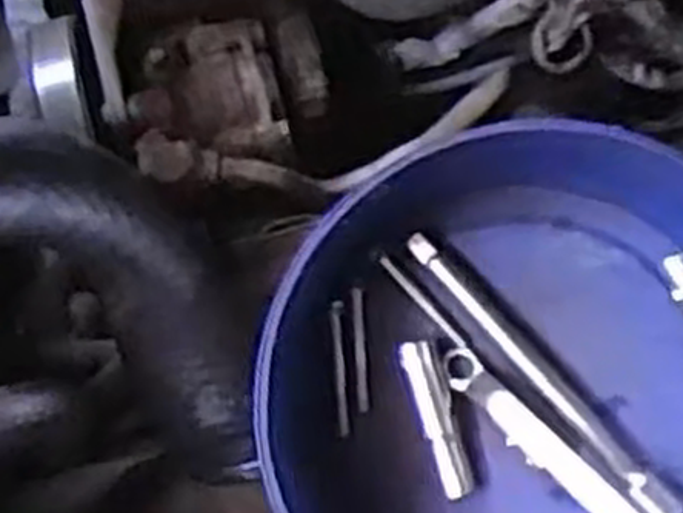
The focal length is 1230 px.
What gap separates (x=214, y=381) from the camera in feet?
1.58

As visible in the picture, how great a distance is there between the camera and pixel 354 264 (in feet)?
1.68

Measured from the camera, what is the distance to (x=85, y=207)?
17.17 inches

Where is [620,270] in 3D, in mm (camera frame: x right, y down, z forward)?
(113, 6, 515)

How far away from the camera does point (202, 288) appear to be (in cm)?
48.0

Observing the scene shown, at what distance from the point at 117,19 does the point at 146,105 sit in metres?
0.04

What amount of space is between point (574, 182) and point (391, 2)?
0.13 m

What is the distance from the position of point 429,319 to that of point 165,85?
16.1 centimetres

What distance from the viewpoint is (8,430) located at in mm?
448

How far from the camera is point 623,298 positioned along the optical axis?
20.24 inches

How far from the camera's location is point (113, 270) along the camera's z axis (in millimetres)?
451

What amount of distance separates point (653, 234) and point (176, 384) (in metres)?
0.20

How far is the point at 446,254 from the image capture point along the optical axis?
51.1 centimetres

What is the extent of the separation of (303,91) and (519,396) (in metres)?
0.18

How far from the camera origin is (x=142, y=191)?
47.7 centimetres

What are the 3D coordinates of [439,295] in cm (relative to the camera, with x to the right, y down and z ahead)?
(4.0, 1.6, 51.1)

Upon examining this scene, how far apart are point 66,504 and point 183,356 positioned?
0.12 meters

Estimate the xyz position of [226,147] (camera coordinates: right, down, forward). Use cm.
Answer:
(-5.2, -4.9, 55.4)
